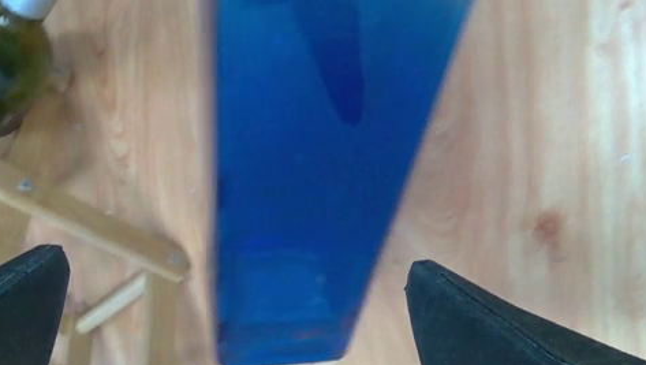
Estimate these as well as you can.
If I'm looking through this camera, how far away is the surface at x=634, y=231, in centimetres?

27.7

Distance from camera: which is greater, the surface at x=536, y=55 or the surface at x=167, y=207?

surface at x=167, y=207

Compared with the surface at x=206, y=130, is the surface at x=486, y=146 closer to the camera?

Yes

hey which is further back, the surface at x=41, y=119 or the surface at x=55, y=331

surface at x=41, y=119

